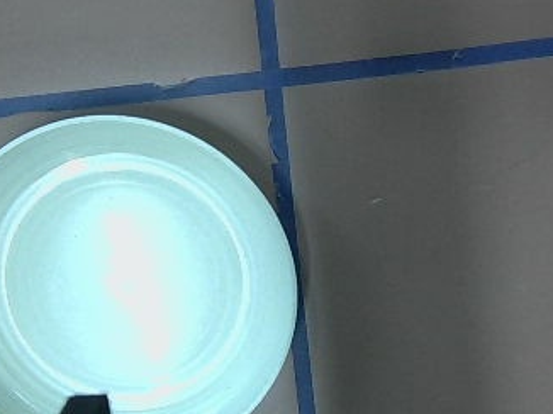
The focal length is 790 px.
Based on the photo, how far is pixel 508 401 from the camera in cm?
46.7

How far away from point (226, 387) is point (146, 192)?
0.392ft

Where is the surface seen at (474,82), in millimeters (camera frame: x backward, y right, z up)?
(-429, 107, 67)

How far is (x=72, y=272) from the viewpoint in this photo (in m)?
0.448

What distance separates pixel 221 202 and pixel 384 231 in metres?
0.093

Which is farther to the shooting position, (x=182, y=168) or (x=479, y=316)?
(x=479, y=316)

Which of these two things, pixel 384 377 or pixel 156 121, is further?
pixel 384 377

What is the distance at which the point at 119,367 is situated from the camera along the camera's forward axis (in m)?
0.459

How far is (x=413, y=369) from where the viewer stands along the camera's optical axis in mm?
463

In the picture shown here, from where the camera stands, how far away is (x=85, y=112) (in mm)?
436

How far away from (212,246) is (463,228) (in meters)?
0.141

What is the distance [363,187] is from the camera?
442 mm

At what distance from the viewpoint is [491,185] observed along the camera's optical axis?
1.444 ft

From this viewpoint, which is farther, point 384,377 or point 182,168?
point 384,377

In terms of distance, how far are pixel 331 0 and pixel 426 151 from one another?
0.316 ft

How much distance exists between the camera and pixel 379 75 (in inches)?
16.89

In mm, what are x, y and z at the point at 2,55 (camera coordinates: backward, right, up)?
(-431, -147, 82)

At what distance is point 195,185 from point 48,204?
0.083m

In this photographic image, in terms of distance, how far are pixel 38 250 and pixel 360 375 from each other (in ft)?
0.651

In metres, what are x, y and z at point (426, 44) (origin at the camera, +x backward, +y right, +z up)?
(-0.425, 0.080, 0.087)

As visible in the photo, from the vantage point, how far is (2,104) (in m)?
0.436
